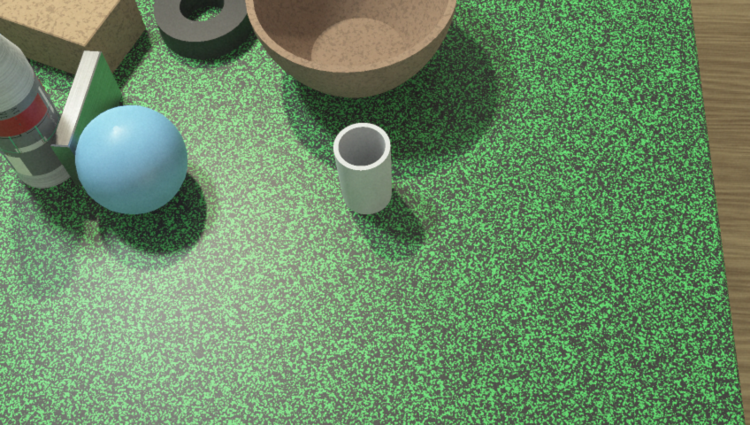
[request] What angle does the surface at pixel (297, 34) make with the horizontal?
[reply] 54 deg
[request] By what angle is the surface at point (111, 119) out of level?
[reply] 15 deg
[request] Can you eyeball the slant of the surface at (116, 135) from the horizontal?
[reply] 9 deg
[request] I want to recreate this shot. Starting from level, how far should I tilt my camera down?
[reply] 60 deg
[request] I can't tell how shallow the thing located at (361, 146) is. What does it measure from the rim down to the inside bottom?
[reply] 4.9 centimeters
